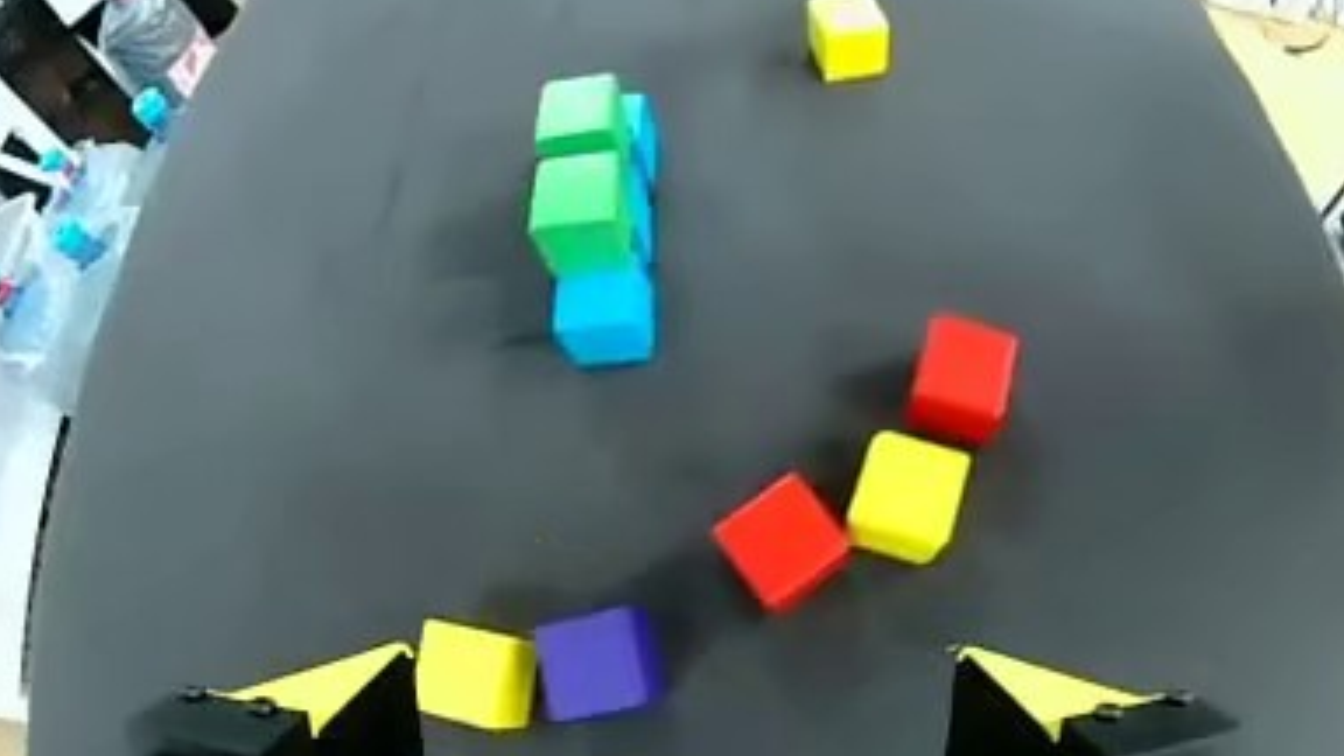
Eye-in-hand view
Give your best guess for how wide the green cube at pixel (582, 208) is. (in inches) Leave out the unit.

1.3

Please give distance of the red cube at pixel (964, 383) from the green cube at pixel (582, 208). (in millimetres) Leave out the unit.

137

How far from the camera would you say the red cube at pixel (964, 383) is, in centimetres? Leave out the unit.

22.5

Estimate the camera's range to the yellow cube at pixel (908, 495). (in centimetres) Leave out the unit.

21.3

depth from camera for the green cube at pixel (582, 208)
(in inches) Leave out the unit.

9.3

